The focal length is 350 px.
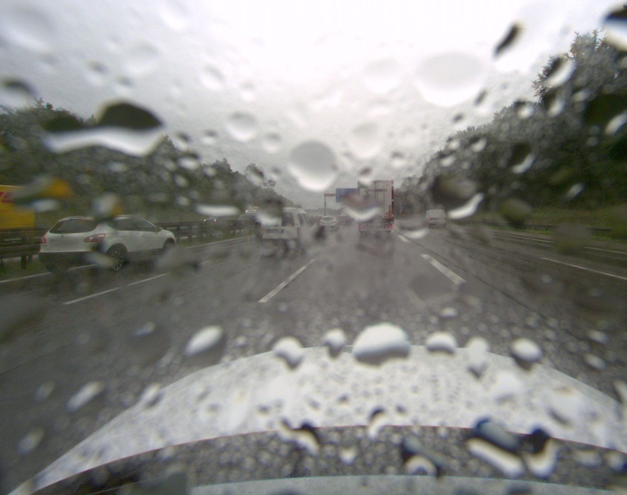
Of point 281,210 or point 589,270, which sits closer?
point 589,270

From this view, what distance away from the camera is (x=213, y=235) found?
25709mm

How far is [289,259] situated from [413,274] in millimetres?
7242

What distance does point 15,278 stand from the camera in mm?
10693

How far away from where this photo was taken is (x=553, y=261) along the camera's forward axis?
9935 mm

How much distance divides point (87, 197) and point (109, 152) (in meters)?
14.8

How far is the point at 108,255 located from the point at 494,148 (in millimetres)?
51744

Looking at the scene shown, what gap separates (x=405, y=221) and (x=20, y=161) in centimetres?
5449

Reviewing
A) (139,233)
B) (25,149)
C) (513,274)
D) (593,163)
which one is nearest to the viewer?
(513,274)

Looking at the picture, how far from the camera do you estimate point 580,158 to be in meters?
33.8

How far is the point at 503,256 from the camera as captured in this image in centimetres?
1151

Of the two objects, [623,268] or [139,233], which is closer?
[623,268]

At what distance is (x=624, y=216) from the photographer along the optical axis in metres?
19.5

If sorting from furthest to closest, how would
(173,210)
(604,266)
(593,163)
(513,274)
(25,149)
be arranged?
(173,210), (25,149), (593,163), (604,266), (513,274)

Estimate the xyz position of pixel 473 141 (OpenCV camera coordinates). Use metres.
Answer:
(35.13, -22.71, 70.60)

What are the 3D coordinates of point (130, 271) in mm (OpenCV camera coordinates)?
(-5190, 613, 11401)

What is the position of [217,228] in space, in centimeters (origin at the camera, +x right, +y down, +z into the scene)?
(-719, -161, 2907)

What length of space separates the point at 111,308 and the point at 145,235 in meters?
2.44

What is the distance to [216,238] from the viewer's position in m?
25.7

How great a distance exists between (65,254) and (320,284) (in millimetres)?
6915

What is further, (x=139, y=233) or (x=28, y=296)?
(x=139, y=233)

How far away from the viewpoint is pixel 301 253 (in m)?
14.7

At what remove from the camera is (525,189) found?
52.1 metres
